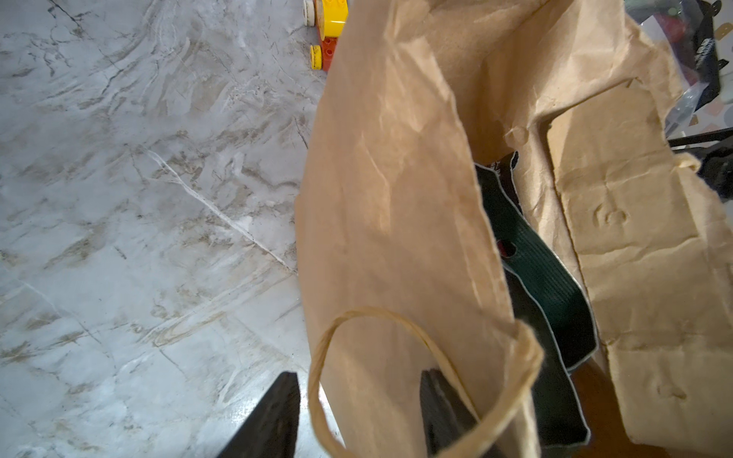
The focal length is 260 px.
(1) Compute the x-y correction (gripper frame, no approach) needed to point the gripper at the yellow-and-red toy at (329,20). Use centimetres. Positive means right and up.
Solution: -4.0, 16.9
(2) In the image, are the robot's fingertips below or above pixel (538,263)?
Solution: below
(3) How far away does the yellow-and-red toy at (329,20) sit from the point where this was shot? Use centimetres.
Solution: 31.3
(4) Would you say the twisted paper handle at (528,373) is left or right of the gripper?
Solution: right
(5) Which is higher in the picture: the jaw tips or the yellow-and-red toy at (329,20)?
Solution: the yellow-and-red toy at (329,20)
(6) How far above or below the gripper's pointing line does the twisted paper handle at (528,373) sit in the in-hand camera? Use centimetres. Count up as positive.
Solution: 3.3
